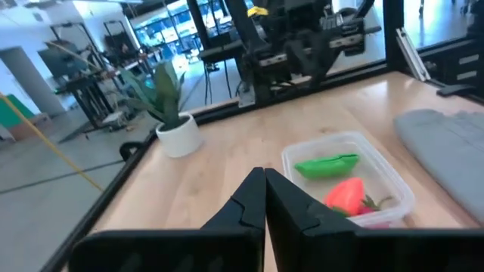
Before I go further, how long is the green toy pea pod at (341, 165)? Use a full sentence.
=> From one end to the other, the green toy pea pod at (341, 165) is roughly 0.084 m.
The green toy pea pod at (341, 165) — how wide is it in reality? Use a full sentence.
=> The real width of the green toy pea pod at (341, 165) is roughly 0.028 m.
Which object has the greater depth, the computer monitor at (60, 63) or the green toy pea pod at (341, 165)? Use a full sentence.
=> Measured from the camera, the farther of the computer monitor at (60, 63) and the green toy pea pod at (341, 165) is the computer monitor.
